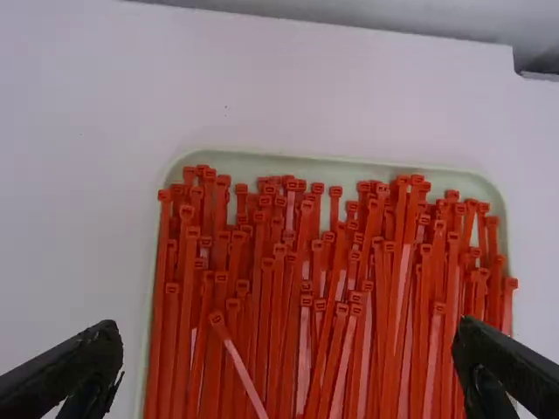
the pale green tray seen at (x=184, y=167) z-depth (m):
0.249
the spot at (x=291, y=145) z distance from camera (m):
0.269
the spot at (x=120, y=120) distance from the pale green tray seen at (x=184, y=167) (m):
0.064
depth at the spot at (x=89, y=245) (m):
0.237
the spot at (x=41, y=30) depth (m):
0.262
